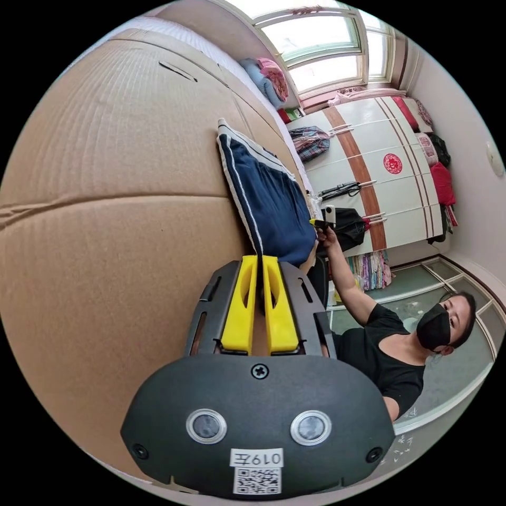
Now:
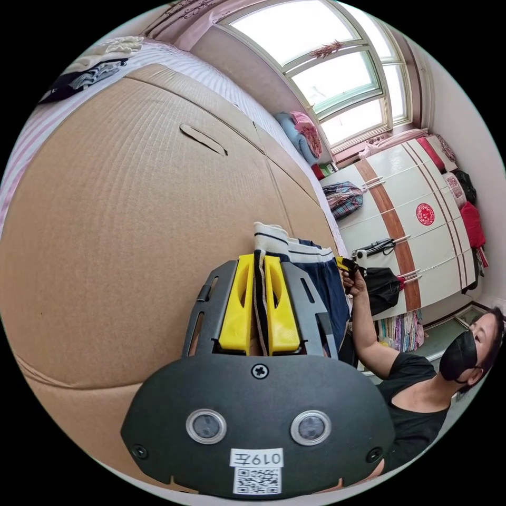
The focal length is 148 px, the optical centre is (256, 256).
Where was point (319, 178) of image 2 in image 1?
[285, 122]
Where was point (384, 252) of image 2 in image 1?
[349, 194]
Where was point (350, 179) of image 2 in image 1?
[317, 124]
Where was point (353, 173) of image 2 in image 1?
[321, 118]
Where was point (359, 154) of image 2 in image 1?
[328, 102]
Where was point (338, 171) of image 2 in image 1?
[305, 115]
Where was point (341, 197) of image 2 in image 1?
[308, 140]
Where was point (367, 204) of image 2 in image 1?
[334, 148]
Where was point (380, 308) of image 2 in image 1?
[346, 245]
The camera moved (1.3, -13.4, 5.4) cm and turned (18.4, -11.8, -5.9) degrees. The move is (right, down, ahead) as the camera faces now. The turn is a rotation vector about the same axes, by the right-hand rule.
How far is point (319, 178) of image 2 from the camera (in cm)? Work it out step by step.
Same point in image 1: (285, 122)
Lens distortion: too large to triangulate
Estimated depth ~ 237.8 cm
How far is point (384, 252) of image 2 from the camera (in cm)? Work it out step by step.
Same point in image 1: (349, 194)
Lens distortion: too large to triangulate
Estimated depth ~ 167.9 cm
